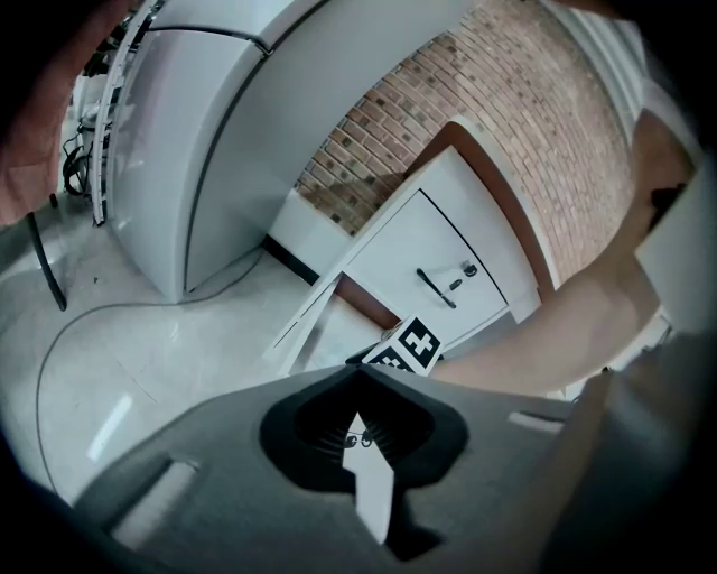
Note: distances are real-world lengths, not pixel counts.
Measure how far the spot at 219,378 and the spot at 467,262 are from each other. -> approximately 27.4 inches
Need the farther of the spot at 219,378 and the spot at 253,316 from the camera. -> the spot at 253,316
how far away is the spot at 289,197 from the camera in this shot -> approximately 28.2 inches
Kindly provide the distance between the spot at 289,197 and the spot at 465,261. -> approximately 30.5 inches
Tell me the distance from the viewpoint to the spot at 467,262. -> approximately 10.4 inches
What's the distance from my viewpoint to the spot at 429,313? -> approximately 13.0 inches
For this image, determine the depth of the spot at 288,240. -> approximately 31.9 inches
